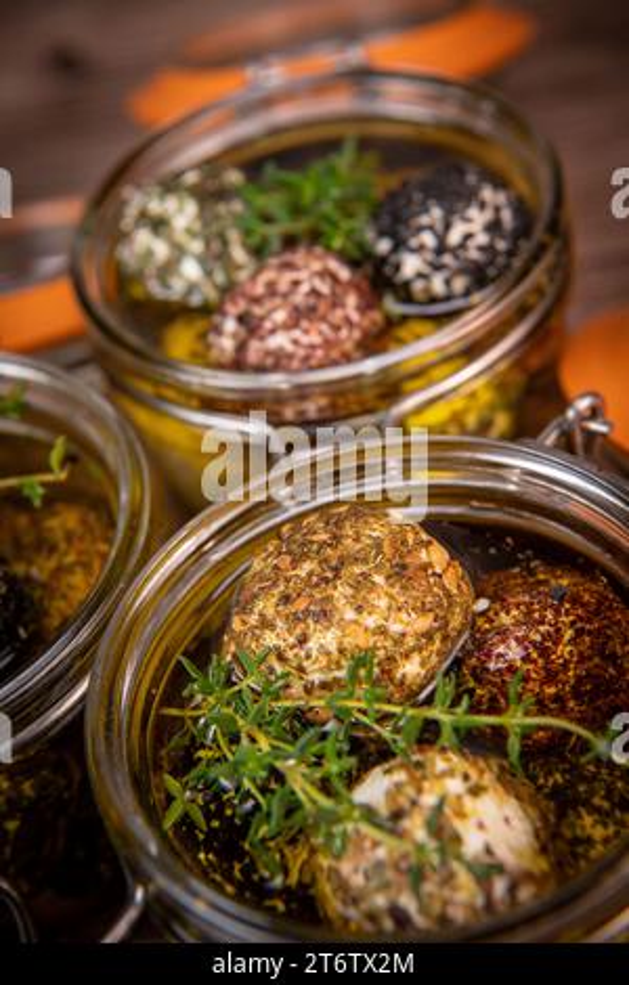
The physical width of the glass jar near (380, 384) comes out to 10.5 centimetres.
The real-world length of the jar rim near (374, 361) comes to approximately 10.3 centimetres.
The estimate for the length of the thyme sprig near (317, 755) is 7.2 centimetres.
For the thyme sprig near (317, 755), the width is 2.6 centimetres.
The width across the labneh cheese ball near (351, 602) works out to 4.1 centimetres.
Of the thyme sprig near (317, 755) and the glass jar near (380, 384), the lower depth value goes to the thyme sprig.
The real width of the cheese ball coated in white sesame near (449, 841) is roughly 3.8 centimetres.
